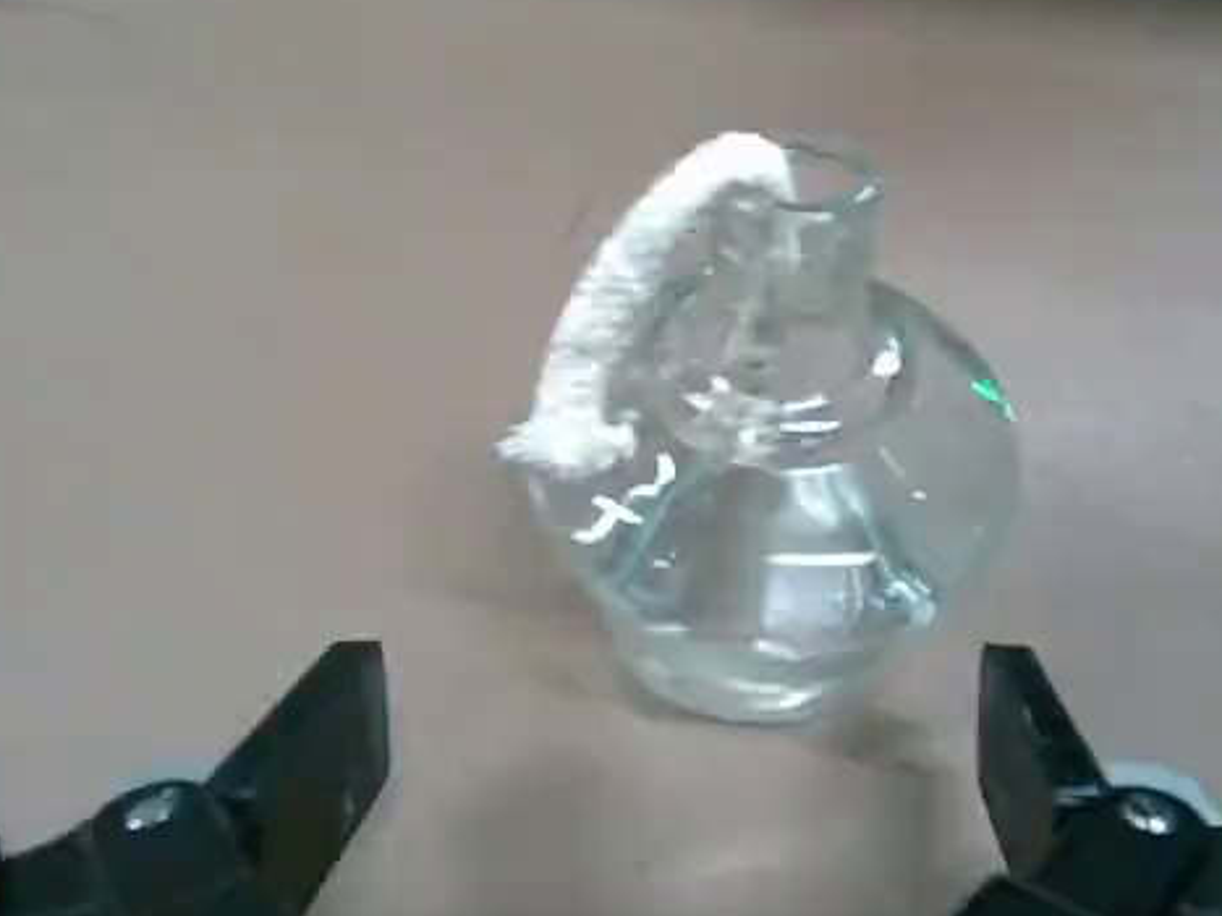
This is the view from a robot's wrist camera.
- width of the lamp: 2.9 in
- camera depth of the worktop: 11.1 in
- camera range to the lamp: 6.3 in
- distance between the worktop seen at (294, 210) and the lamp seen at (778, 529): 7.4 in
